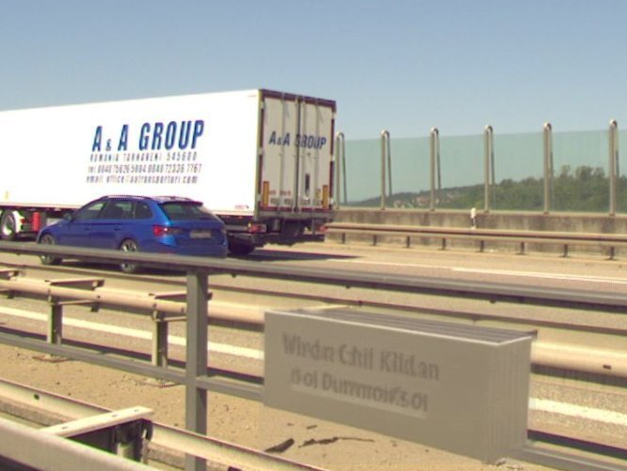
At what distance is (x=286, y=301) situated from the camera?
1342 cm

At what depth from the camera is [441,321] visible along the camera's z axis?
11.4 m

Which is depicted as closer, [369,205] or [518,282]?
[518,282]

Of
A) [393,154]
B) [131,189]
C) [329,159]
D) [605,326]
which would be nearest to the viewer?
[605,326]

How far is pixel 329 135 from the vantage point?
2018cm

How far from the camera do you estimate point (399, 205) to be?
21844mm

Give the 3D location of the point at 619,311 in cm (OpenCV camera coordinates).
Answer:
(424, 101, 1285)

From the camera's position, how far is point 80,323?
10.6 m

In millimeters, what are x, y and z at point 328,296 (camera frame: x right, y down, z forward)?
(234, 894, 14324)

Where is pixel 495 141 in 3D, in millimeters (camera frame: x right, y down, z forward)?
(5357, -2674, 27065)

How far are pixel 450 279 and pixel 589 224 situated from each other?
8.48 meters

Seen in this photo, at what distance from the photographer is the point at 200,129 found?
23090 millimetres

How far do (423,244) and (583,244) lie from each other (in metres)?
6.14

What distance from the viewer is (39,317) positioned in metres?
11.2

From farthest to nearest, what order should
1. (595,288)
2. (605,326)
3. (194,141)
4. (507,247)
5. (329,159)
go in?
(507,247)
(194,141)
(329,159)
(595,288)
(605,326)

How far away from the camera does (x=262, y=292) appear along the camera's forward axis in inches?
582

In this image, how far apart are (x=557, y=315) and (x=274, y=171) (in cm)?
1036

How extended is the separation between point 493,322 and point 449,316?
2.25ft

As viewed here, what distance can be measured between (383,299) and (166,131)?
11.7 m

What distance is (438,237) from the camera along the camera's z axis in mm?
26935

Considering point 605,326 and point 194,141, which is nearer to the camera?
point 605,326

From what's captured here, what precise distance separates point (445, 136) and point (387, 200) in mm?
7870

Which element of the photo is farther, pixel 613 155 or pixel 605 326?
pixel 613 155
